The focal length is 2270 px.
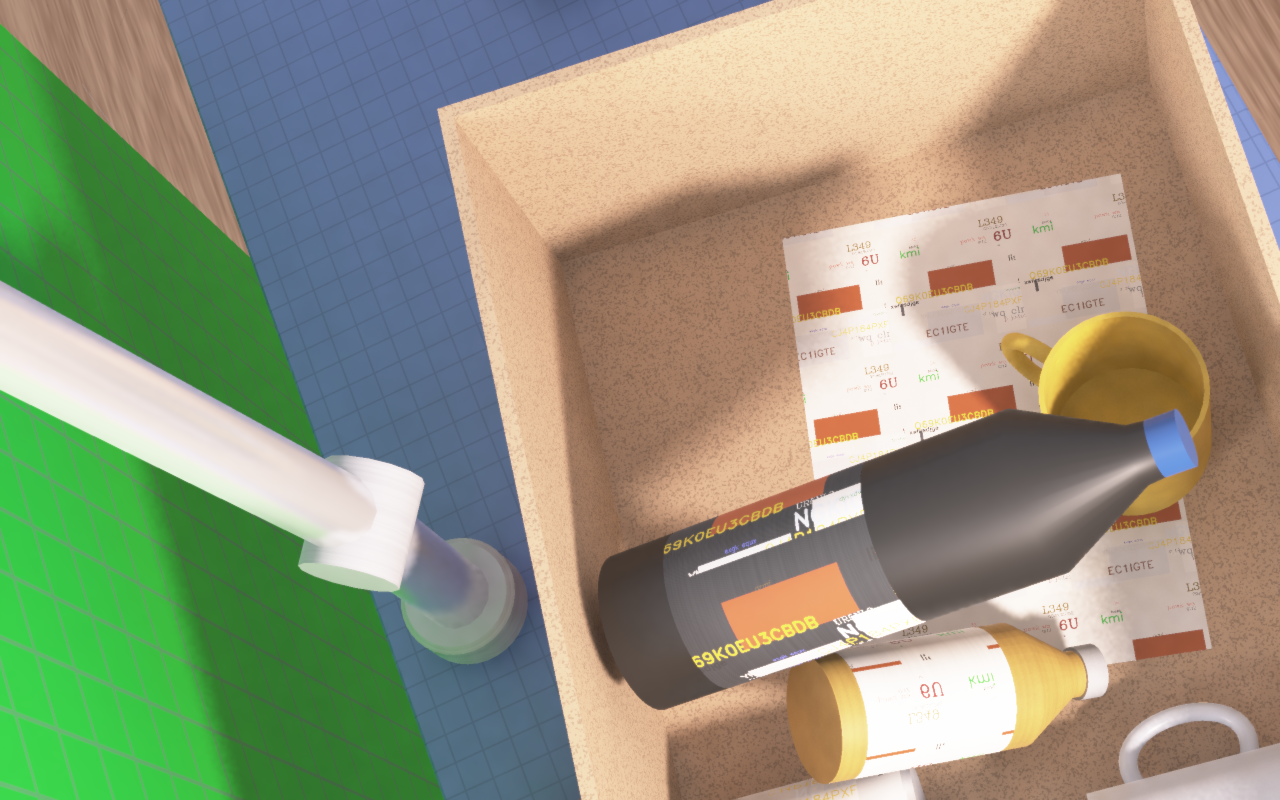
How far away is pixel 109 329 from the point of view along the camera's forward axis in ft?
5.087

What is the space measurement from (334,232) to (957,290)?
41.6 cm

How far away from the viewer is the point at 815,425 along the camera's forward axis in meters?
1.376

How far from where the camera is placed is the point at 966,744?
1214 mm

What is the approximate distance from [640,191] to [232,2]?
0.376 meters

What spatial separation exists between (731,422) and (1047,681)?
27.0 centimetres

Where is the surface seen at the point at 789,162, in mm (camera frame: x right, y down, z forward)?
(91, -145, 1392)

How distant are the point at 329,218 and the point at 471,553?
274mm

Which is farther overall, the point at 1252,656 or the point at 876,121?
the point at 876,121

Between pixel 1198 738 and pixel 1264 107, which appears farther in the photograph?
pixel 1264 107

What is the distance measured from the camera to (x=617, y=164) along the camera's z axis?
1.346 m

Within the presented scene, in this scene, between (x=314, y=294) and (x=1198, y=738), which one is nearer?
(x=1198, y=738)

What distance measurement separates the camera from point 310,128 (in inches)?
60.38

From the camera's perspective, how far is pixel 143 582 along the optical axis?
138.8 cm

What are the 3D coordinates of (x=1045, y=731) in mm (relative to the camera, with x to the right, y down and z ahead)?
(229, 187, 1286)

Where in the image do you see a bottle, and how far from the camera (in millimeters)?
(876, 548), 1133 millimeters

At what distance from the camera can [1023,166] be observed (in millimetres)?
1397

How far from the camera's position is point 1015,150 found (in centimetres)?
140.2
